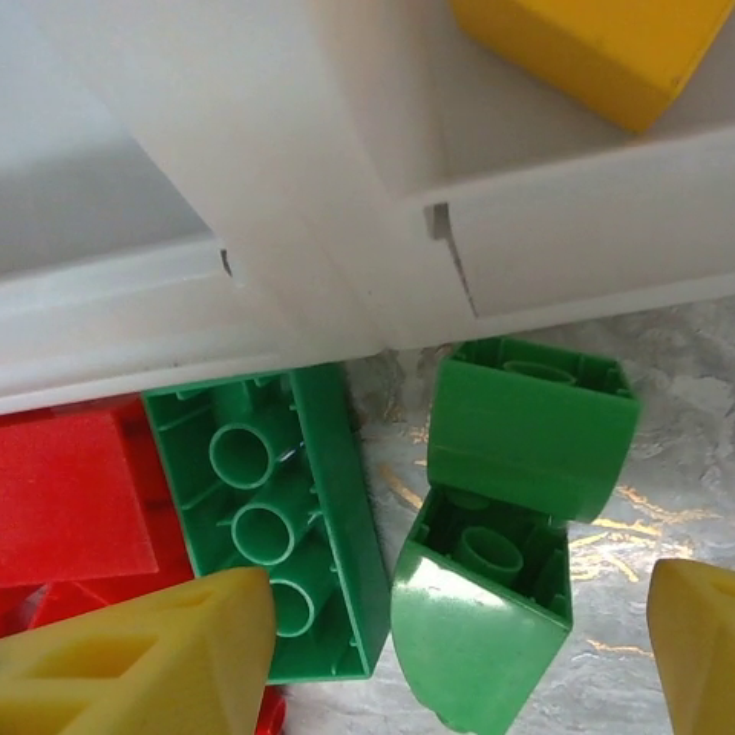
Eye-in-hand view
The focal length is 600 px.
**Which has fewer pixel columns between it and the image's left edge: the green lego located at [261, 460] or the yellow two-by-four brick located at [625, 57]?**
the green lego

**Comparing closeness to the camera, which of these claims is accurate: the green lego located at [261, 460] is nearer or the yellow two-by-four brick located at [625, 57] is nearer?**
the yellow two-by-four brick is nearer

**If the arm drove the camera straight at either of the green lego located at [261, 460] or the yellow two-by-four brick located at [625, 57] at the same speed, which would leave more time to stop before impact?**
the green lego

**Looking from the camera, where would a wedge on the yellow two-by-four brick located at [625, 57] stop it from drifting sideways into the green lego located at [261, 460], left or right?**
left

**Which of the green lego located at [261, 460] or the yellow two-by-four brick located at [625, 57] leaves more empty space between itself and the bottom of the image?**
the yellow two-by-four brick

